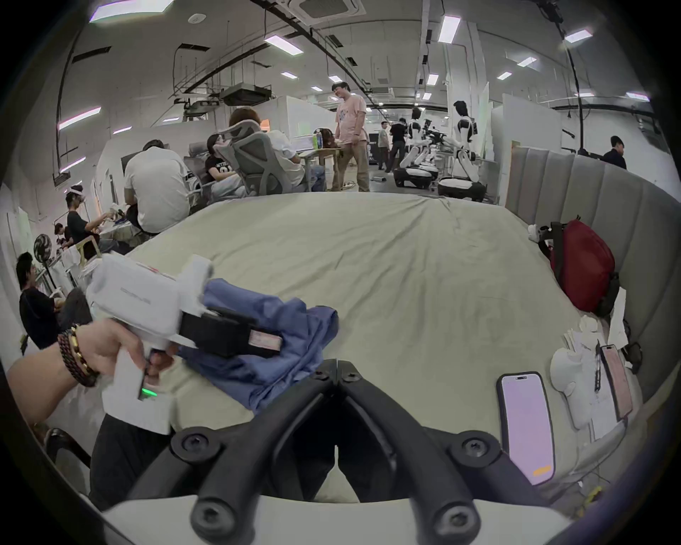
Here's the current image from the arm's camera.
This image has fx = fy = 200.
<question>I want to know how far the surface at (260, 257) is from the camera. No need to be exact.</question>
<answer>Approximately 49 centimeters</answer>
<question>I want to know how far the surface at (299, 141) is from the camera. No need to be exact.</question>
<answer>Approximately 197 centimeters</answer>
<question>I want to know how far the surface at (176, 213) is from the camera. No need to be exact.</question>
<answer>Approximately 108 centimeters</answer>
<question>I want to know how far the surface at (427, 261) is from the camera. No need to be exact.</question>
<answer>Approximately 43 centimeters</answer>
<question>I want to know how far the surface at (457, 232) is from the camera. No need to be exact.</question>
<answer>Approximately 55 centimeters</answer>
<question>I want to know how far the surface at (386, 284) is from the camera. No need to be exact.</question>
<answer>Approximately 37 centimeters</answer>
